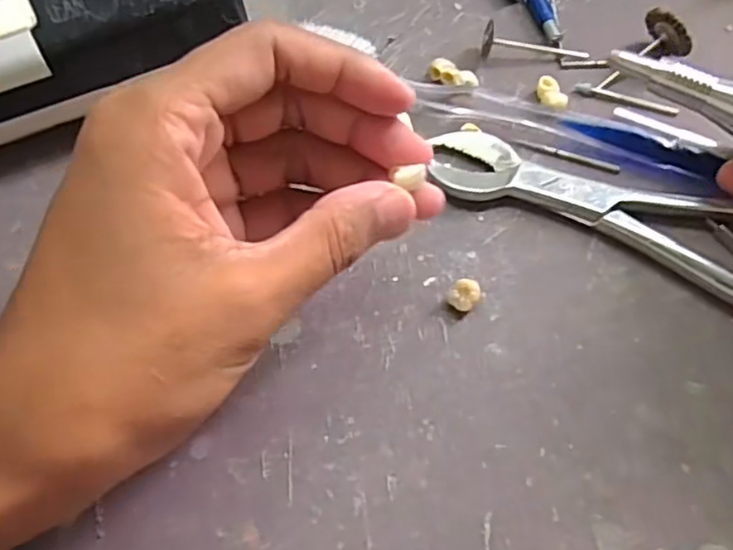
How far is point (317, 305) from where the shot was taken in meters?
0.232

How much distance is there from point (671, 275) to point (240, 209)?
15.0cm

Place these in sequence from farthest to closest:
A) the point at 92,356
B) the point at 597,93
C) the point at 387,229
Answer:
the point at 597,93 → the point at 387,229 → the point at 92,356

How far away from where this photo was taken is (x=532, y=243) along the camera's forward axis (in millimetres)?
239

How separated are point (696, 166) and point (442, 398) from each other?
0.130 m

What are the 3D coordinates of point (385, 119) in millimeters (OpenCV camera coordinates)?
(6, -46, 187)

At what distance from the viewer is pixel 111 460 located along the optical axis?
15.4 cm

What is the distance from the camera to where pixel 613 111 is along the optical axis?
0.839ft

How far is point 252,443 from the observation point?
21.3cm

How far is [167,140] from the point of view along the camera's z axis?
155 mm

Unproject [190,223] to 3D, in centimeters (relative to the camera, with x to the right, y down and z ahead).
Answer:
(-4.3, -1.3, 16.2)

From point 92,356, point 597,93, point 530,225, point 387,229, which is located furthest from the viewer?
point 597,93

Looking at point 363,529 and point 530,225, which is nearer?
point 363,529

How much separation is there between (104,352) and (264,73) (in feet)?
0.255

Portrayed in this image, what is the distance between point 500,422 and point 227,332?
97 mm

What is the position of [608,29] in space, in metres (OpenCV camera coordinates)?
(0.110, -0.112, 0.286)

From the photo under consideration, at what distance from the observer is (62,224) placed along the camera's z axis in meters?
0.155

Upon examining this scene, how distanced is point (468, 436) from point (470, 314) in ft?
0.131

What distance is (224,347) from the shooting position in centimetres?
15.9

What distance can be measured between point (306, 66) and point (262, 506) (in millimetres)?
128

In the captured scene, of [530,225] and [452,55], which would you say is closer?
[530,225]

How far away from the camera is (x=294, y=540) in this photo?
20.1 cm

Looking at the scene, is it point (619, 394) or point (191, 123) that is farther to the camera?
point (619, 394)
